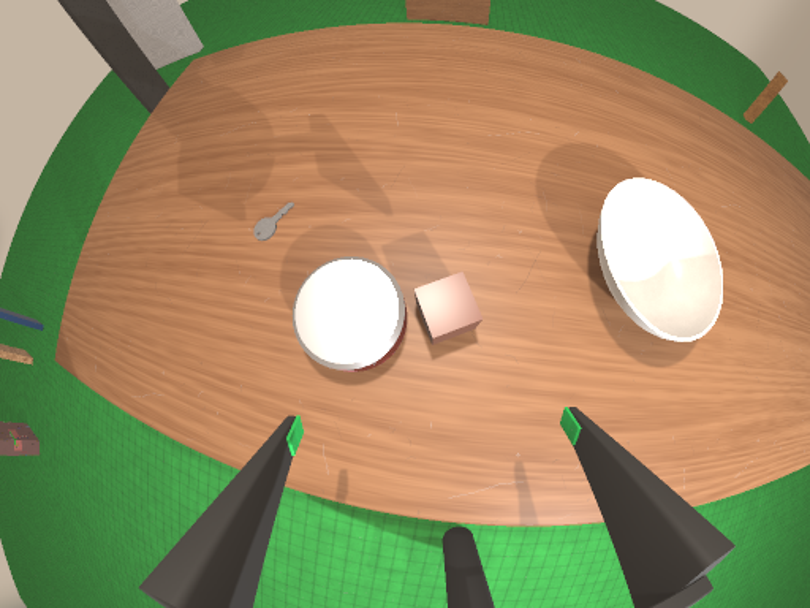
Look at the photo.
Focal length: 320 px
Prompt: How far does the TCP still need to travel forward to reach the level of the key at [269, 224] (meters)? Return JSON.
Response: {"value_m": 0.195}

